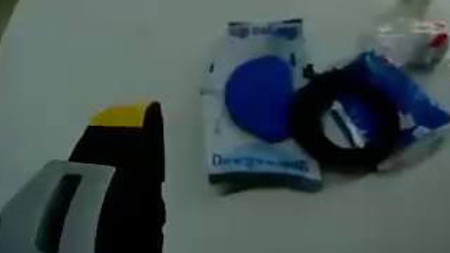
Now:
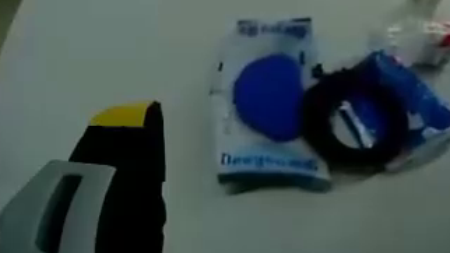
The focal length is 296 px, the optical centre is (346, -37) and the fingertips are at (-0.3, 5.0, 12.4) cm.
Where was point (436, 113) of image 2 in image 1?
[428, 113]
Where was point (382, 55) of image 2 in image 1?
[372, 55]
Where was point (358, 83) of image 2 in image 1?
[349, 83]
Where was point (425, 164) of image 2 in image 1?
[417, 164]
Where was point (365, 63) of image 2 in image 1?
[355, 63]
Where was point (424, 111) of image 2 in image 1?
[415, 111]
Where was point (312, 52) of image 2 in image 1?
[303, 53]
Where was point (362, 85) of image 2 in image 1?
[353, 86]
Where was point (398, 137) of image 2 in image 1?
[390, 137]
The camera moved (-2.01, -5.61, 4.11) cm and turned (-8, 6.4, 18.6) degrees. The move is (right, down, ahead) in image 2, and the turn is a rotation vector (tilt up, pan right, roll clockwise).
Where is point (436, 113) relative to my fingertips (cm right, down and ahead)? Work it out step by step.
In image 1: (428, 113)
Lens distortion: too large to triangulate
Estimated depth: about 27.5 cm
Right of the camera: about 9.6 cm
Down from the camera: about 15.9 cm
Offset = (right, down, depth) - fingertips = (9.6, 15.9, 27.5) - (-0.3, 5.0, 12.4) = (9.9, 10.9, 15.1) cm
Would closing now pinch that exact spot? no
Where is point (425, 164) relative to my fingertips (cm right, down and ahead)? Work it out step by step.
In image 1: (417, 164)
Lens distortion: too large to triangulate
Estimated depth: about 24.2 cm
Right of the camera: about 8.0 cm
Down from the camera: about 20.3 cm
Offset = (right, down, depth) - fingertips = (8.0, 20.3, 24.2) - (-0.3, 5.0, 12.4) = (8.3, 15.3, 11.8) cm
Would closing now pinch that exact spot? no
